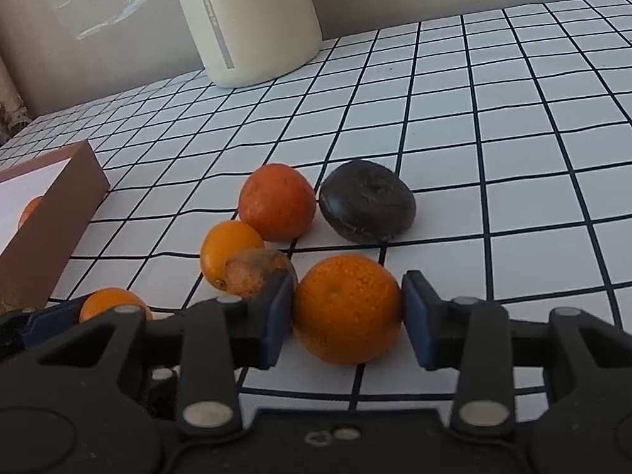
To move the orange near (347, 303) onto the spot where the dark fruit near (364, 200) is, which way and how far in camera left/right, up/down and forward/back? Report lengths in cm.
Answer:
0.7 centimeters right, 2.3 centimeters up, 7.9 centimeters forward
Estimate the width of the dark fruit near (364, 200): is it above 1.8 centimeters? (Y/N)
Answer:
Y
